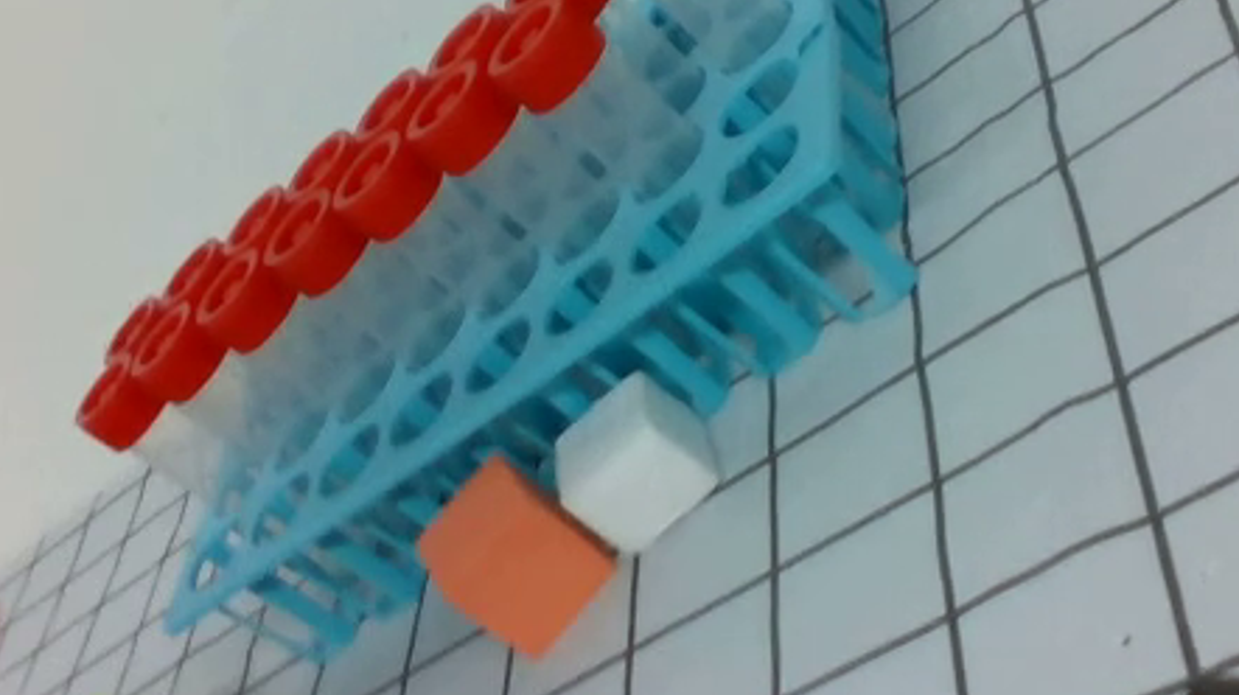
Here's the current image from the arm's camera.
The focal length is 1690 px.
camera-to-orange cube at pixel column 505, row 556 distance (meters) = 0.453
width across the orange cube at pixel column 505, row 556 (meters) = 0.049
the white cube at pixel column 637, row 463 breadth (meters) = 0.041
